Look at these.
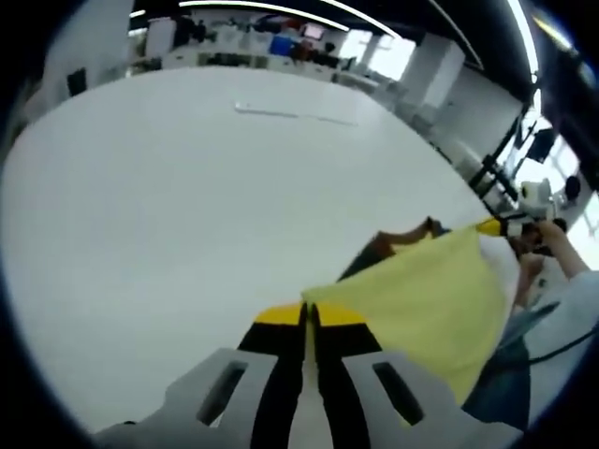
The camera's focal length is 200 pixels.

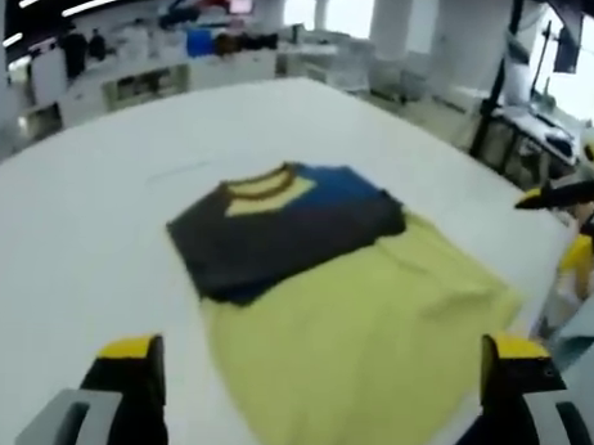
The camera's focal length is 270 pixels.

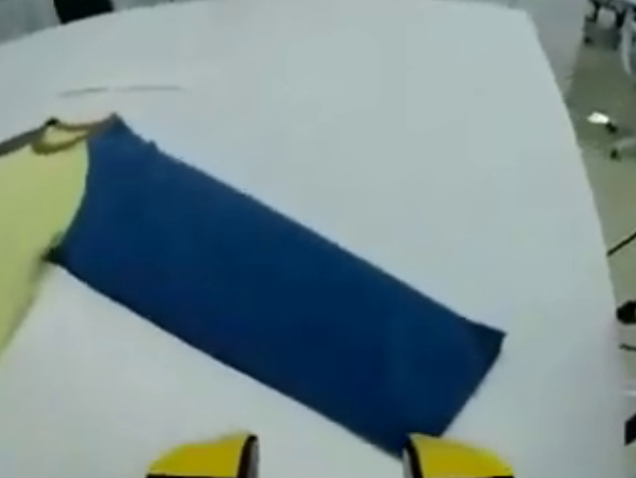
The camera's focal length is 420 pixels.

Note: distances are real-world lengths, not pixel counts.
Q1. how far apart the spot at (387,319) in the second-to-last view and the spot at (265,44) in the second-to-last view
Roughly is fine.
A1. Approx. 265 centimetres.

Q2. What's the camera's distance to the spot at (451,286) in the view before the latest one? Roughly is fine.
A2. Approx. 29 centimetres.

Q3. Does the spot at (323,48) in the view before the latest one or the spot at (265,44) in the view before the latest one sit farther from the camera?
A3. The spot at (323,48) in the view before the latest one.

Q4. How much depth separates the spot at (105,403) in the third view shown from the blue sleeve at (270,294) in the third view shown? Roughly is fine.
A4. Approx. 5 centimetres.

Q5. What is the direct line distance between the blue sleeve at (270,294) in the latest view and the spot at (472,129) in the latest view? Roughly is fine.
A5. Approx. 26 centimetres.

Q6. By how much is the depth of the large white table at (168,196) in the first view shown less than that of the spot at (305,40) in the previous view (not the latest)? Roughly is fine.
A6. 307 centimetres.

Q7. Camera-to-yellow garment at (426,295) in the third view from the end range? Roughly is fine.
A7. Approx. 17 centimetres.

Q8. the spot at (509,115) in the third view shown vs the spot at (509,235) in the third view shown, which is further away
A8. The spot at (509,115) in the third view shown.

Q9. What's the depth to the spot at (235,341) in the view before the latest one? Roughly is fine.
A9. Approx. 24 centimetres.

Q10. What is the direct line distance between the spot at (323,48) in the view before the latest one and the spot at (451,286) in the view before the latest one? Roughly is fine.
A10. Approx. 339 centimetres.

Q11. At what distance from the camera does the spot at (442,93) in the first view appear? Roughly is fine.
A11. Approx. 274 centimetres.

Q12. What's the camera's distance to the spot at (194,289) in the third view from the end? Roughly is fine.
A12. Approx. 13 centimetres.

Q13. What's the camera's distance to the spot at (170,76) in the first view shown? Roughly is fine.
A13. Approx. 46 centimetres.

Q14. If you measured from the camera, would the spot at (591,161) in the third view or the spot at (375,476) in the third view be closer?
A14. The spot at (375,476) in the third view.

